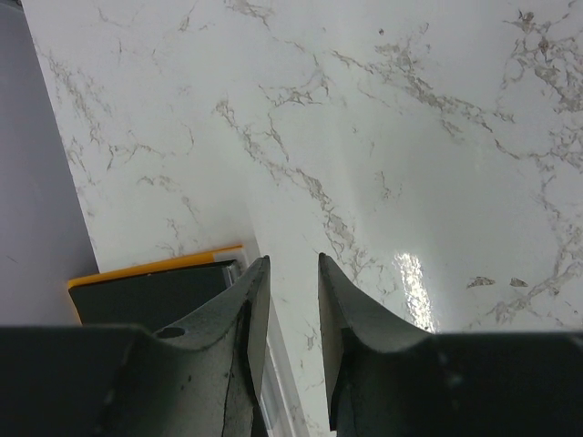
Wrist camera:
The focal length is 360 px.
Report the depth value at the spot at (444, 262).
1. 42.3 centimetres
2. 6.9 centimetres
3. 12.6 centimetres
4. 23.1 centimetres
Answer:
4. 23.1 centimetres
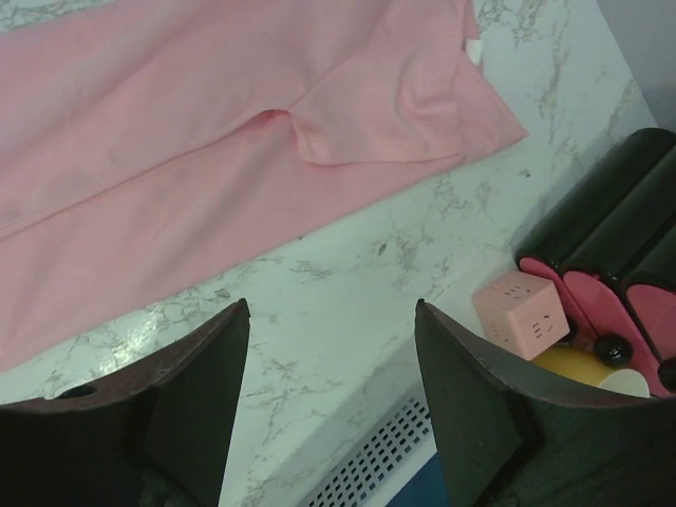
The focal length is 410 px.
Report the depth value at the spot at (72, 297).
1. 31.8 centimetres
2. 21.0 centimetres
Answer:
1. 31.8 centimetres
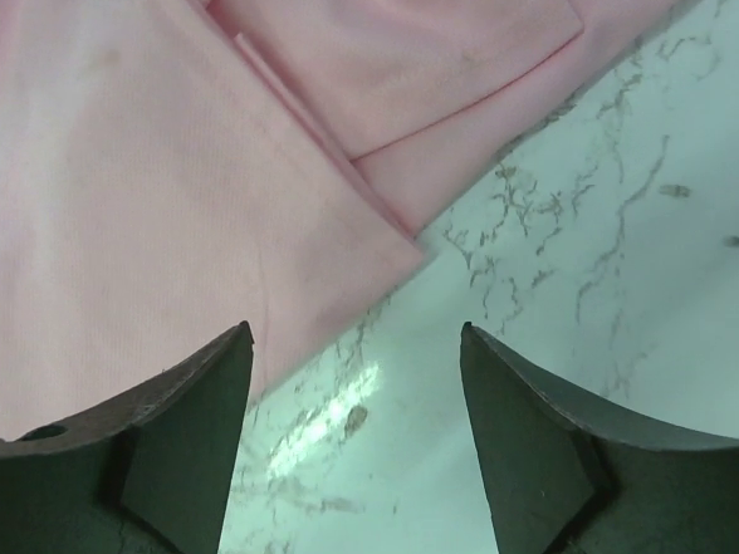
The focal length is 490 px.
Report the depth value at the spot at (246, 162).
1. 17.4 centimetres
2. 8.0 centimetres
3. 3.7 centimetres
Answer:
1. 17.4 centimetres
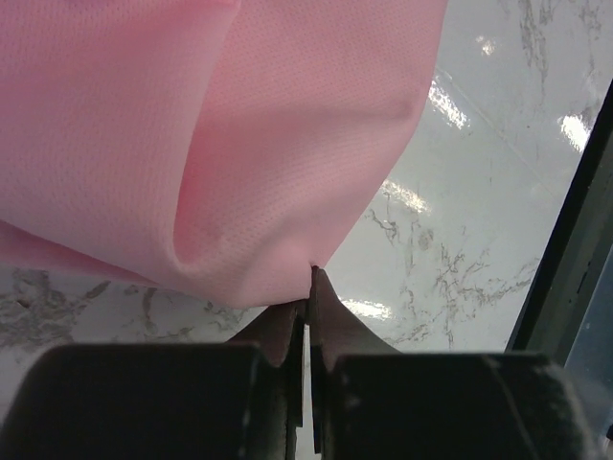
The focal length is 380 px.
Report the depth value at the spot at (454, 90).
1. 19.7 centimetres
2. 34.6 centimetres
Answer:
1. 19.7 centimetres
